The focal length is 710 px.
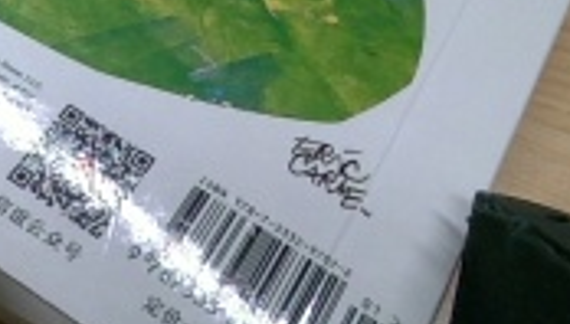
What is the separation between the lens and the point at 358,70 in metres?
0.110

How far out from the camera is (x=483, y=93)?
11.5 centimetres

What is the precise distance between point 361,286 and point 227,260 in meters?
0.018

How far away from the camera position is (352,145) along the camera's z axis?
0.106m

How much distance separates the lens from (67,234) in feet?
0.303

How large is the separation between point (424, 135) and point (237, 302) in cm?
3.5

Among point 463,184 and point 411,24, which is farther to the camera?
point 411,24

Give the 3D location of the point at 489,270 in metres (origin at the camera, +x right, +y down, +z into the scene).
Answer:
(0.023, 0.013, 0.090)

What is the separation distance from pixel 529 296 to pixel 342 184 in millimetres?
32

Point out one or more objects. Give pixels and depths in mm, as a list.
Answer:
- barcode [270, 273]: 98 mm

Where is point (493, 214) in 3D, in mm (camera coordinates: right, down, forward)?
(24, 6, 90)

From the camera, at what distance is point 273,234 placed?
3.98 inches

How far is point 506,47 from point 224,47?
49mm

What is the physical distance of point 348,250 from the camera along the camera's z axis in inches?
4.05

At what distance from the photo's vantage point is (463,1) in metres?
0.131

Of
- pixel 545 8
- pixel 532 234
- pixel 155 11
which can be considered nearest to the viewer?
pixel 532 234

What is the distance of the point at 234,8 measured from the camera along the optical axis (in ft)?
0.383

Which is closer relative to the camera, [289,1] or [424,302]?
[424,302]
